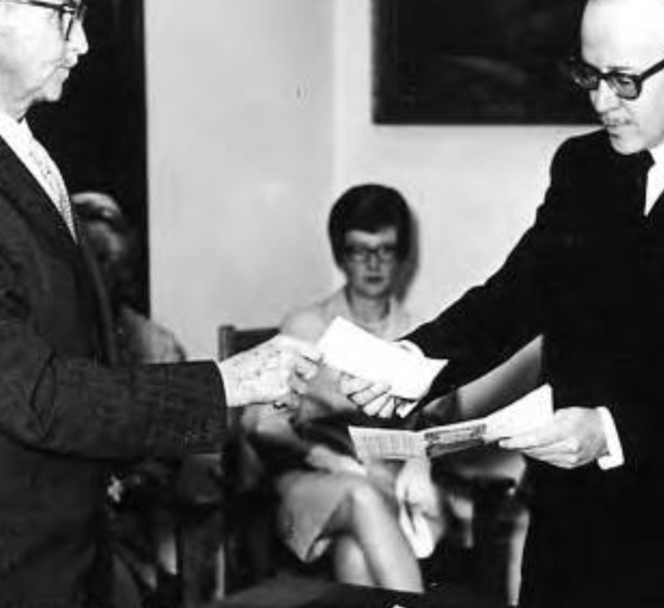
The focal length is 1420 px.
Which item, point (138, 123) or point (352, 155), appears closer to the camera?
point (138, 123)

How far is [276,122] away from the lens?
4941mm

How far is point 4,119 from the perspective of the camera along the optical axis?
7.60ft

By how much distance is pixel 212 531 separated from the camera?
14.2ft

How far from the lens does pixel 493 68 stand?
15.8 feet

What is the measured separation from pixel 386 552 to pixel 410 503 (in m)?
0.23

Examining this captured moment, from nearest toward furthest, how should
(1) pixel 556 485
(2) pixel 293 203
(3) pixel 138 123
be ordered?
(1) pixel 556 485 → (3) pixel 138 123 → (2) pixel 293 203

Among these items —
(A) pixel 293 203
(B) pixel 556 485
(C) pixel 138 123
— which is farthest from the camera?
(A) pixel 293 203

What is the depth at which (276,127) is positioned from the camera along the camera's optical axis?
494 cm

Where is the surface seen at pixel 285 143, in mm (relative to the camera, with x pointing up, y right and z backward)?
(563, -163, -4991)

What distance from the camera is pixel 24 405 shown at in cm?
214

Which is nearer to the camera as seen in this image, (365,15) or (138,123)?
(138,123)

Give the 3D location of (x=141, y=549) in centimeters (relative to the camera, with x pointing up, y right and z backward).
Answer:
(-73, -56, -418)

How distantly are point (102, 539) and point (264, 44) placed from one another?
2720mm

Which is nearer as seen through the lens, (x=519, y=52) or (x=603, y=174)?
(x=603, y=174)

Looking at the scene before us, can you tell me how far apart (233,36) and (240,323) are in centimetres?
96

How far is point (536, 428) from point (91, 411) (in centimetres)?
73

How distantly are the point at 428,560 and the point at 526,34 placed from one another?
5.77 feet

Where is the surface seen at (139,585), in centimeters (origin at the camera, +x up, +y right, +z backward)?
(-82, -56, -412)

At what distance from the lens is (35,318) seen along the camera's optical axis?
2.23 meters

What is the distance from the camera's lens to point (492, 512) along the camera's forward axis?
14.4 feet

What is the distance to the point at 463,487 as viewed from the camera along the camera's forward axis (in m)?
4.39

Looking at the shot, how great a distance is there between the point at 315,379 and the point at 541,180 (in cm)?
107
